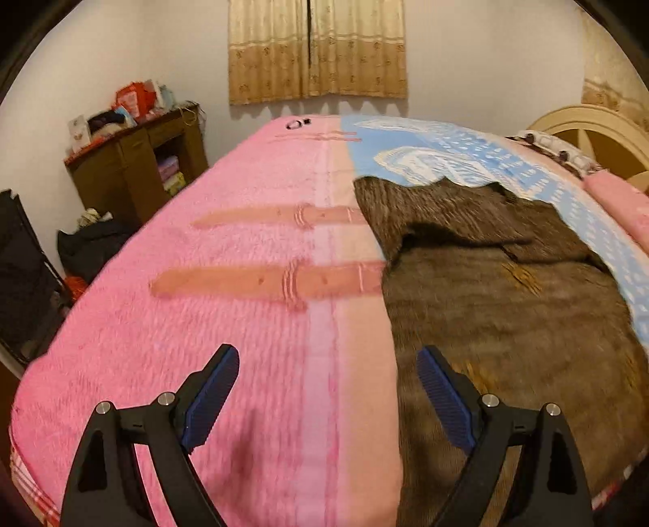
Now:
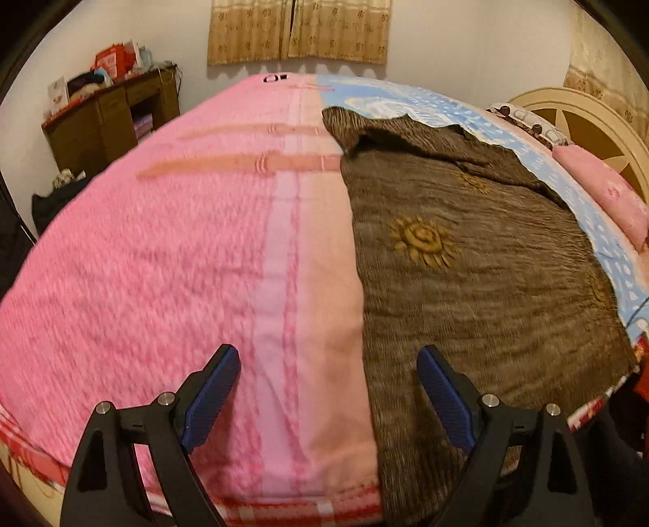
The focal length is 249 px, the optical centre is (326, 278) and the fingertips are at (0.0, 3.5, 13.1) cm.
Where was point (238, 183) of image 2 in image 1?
[265, 321]
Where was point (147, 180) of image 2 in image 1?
[161, 298]
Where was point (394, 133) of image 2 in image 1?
[441, 225]
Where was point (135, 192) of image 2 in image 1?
[149, 314]
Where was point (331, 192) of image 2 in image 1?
[373, 335]
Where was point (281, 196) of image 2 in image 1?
[315, 347]
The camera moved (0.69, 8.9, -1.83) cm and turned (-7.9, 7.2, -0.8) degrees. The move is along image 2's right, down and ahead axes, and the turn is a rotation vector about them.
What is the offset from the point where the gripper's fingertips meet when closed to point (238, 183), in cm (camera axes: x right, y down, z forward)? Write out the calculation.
In image 1: (265, 321)
Lens distortion: too large to triangulate
Depth ≈ 19.5 cm
Right of the camera ≈ -7.6 cm
Down from the camera ≈ -8.2 cm
Offset = (right, down, depth) - fingertips = (-7.6, -8.2, 19.5) - (0.0, 3.5, 13.1) = (-7.6, -11.7, 6.4) cm
Is that point where the fingertips would close? no
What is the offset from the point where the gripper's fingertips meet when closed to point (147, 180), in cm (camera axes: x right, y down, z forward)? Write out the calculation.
In image 1: (161, 298)
Lens distortion: too large to triangulate
Depth ≈ 19.2 cm
Right of the camera ≈ -18.4 cm
Down from the camera ≈ -10.1 cm
Offset = (right, down, depth) - fingertips = (-18.4, -10.1, 19.2) - (0.0, 3.5, 13.1) = (-18.4, -13.6, 6.1) cm
Is that point where the fingertips would close? no
